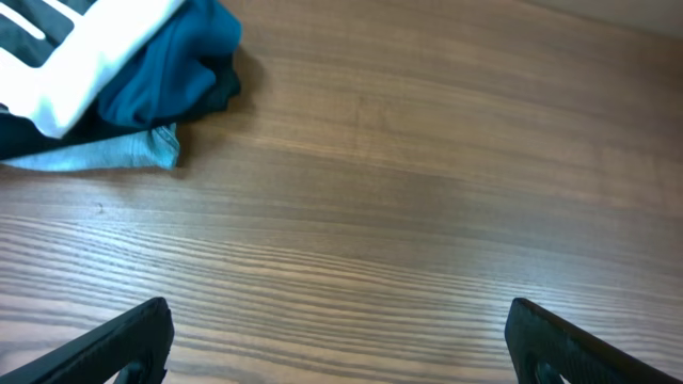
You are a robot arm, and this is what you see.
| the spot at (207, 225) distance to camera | 0.361 meters |
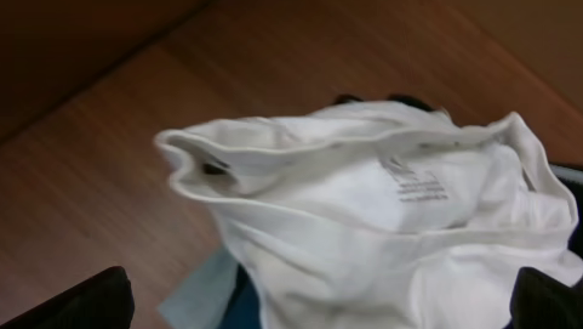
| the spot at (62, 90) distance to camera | 0.327 meters |
